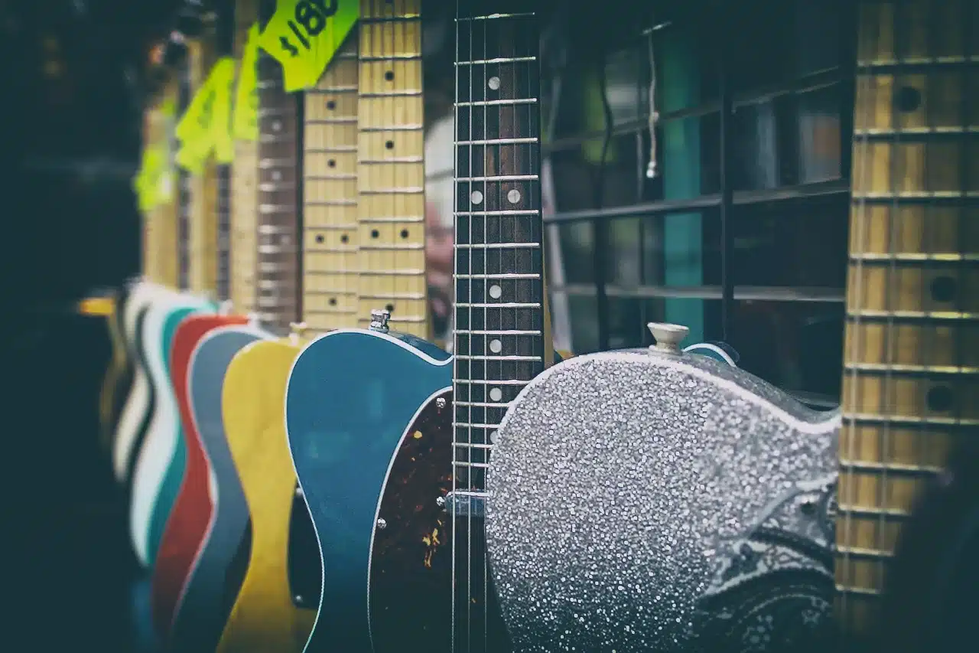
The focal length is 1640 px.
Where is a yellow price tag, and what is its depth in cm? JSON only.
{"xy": [248, 91], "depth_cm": 188.1}
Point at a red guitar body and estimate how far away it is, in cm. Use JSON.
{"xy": [192, 482], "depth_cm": 188.5}
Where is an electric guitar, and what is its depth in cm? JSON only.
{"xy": [140, 381], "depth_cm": 230.9}
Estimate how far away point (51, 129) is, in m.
3.16
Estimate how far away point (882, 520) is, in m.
1.23
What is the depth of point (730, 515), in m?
1.27
